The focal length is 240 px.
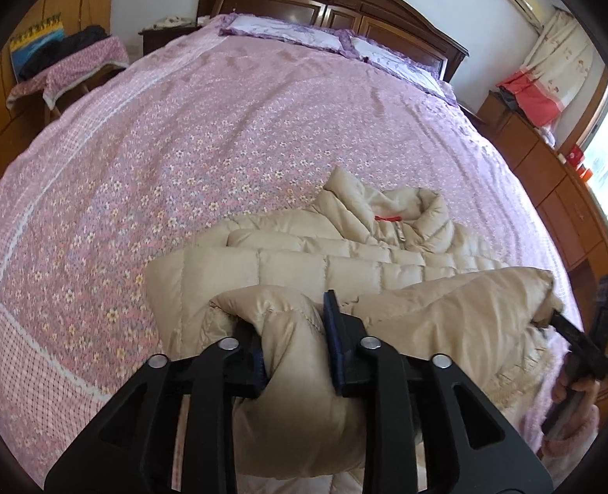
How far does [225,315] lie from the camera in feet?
0.384

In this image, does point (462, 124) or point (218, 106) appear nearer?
point (218, 106)

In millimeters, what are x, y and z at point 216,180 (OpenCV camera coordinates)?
(-99, -75, 249)

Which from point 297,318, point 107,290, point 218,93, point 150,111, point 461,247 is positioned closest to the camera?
point 297,318

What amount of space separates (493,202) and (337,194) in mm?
482

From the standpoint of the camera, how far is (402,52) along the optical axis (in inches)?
45.60

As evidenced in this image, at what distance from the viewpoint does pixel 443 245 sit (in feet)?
0.801

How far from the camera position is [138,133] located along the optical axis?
0.860ft

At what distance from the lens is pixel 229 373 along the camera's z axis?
7.0 cm

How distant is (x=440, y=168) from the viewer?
1.411ft

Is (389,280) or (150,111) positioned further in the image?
(150,111)

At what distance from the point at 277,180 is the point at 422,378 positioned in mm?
250

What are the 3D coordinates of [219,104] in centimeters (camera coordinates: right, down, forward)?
(-15.0, -25.3, 34.9)

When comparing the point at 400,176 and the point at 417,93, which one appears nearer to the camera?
the point at 400,176

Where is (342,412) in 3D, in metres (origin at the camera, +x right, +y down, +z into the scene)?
(0.014, 0.062, 0.072)

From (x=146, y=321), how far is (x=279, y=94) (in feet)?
1.513

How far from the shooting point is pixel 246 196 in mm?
246

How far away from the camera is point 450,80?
1.365m

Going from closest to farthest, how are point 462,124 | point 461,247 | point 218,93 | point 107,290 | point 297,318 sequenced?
point 297,318
point 107,290
point 461,247
point 218,93
point 462,124

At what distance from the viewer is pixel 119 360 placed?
126mm

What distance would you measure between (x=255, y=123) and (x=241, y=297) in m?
0.312

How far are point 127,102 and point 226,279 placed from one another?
45.6 centimetres

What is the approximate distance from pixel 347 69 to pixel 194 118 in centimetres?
72.9
